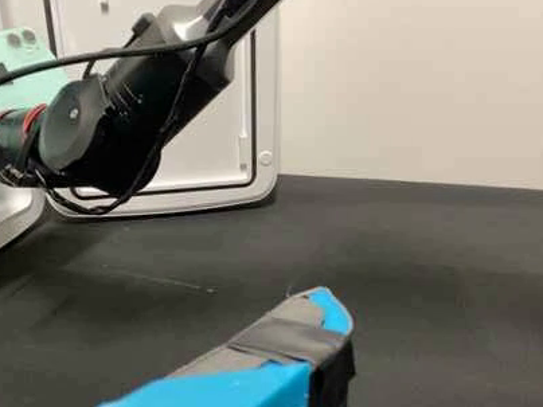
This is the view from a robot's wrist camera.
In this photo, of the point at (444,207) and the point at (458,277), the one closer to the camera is the point at (458,277).
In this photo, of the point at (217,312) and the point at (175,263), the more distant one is the point at (175,263).
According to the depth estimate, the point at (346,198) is 0.773 m from the camera.
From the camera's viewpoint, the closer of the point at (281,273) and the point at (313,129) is the point at (281,273).
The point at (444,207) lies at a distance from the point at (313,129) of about 0.211 m.
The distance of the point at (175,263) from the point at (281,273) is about 0.104 m.
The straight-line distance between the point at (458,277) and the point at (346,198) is 0.243 m.
